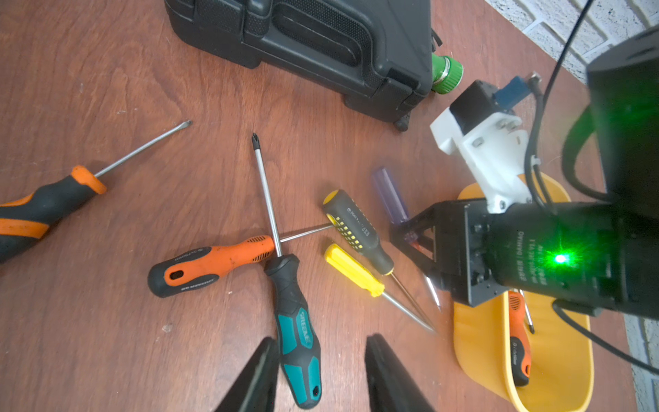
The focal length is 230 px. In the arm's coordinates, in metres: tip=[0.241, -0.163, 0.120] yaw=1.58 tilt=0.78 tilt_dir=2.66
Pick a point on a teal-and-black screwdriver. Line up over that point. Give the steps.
Teal-and-black screwdriver: at (297, 331)
Going straight down, the gripper lands at: (273, 305)
Gap right in the image: about 0.016 m
Gap up in the image: about -0.017 m
Image right, in the arm's axes = (cos(yaw), sin(yaw)) = (cos(1.58), sin(1.58)) = (-0.009, 1.000)
Image up, in the arm's axes = (-sin(yaw), cos(yaw)) = (-1.000, -0.009)
Move = gap right * image right + gap up * image up = 0.016 * (-0.009, 1.000) + (-0.017) * (-1.000, -0.009) = (0.017, 0.016) m
New position = tip + move = (0.241, -0.163) + (0.017, 0.016) = (0.258, -0.147) m
Length of the move = sqrt(0.017^2 + 0.016^2) = 0.023 m
Lined up before moving (within 0.02 m)? 0.023 >= 0.02, so no
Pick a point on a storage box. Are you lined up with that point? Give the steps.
Storage box: at (477, 342)
Going straight down, the gripper lands at: (273, 305)
Gap right in the image: about 0.209 m
Gap up in the image: about -0.047 m
Image right, in the arm's axes = (cos(yaw), sin(yaw)) = (cos(1.58), sin(1.58)) = (-0.009, 1.000)
Image up, in the arm's axes = (-sin(yaw), cos(yaw)) = (-1.000, -0.009)
Move = gap right * image right + gap up * image up = 0.209 * (-0.009, 1.000) + (-0.047) * (-1.000, -0.009) = (0.045, 0.209) m
New position = tip + move = (0.241, -0.163) + (0.045, 0.209) = (0.286, 0.046) m
Length of the move = sqrt(0.045^2 + 0.209^2) = 0.214 m
Lined up (within 0.02 m)? 0.214 >= 0.02, so no
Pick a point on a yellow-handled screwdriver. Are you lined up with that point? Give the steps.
Yellow-handled screwdriver: at (353, 269)
Going straight down, the gripper lands at: (273, 305)
Gap right in the image: about 0.072 m
Gap up in the image: about 0.024 m
Image right, in the arm's axes = (cos(yaw), sin(yaw)) = (cos(1.58), sin(1.58)) = (-0.009, 1.000)
Image up, in the arm's axes = (-sin(yaw), cos(yaw)) = (-1.000, -0.009)
Move = gap right * image right + gap up * image up = 0.072 * (-0.009, 1.000) + 0.024 * (-1.000, -0.009) = (-0.025, 0.072) m
New position = tip + move = (0.241, -0.163) + (-0.025, 0.072) = (0.216, -0.091) m
Length of the move = sqrt((-0.025)^2 + 0.072^2) = 0.076 m
Lined up (within 0.02 m)? 0.076 >= 0.02, so no
